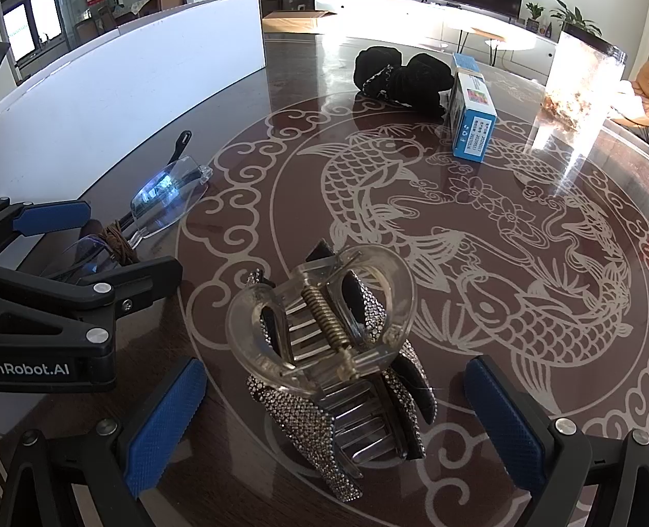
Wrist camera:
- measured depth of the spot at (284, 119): 0.235 metres
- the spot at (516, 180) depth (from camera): 0.184 metres
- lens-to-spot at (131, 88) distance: 0.193 metres
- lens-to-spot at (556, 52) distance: 0.227 metres
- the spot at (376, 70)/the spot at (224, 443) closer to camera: the spot at (224, 443)
